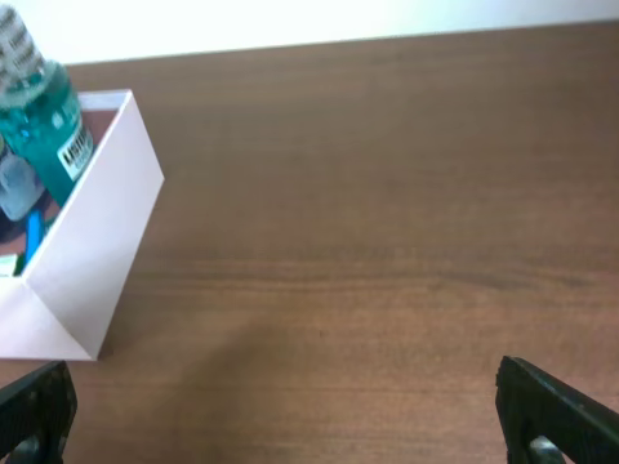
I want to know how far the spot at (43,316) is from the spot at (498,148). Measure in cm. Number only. 39.9
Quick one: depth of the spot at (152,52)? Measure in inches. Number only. 23.4
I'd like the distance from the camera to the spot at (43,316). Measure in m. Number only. 0.228
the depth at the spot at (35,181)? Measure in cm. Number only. 35.4
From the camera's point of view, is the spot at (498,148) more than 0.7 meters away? no
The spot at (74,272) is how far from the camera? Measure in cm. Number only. 24.6
